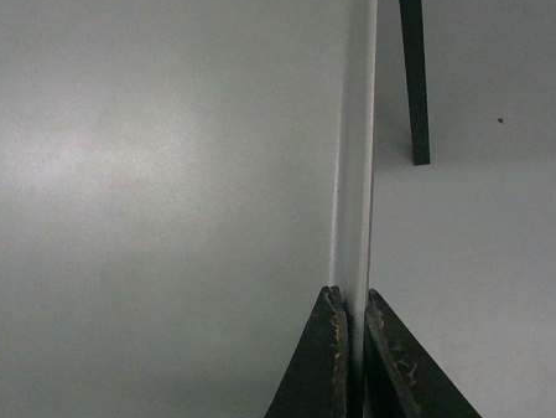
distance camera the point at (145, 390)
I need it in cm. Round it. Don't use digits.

Eleven centimetres.

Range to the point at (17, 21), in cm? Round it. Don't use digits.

Fifteen centimetres.

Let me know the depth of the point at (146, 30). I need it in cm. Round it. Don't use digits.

Fourteen centimetres.

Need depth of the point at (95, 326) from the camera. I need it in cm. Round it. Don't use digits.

Twelve centimetres.

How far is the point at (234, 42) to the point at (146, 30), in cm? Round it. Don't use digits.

Three centimetres.

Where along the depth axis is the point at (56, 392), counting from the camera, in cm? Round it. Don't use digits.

Twelve centimetres.

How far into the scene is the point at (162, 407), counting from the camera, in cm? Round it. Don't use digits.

Eleven centimetres.

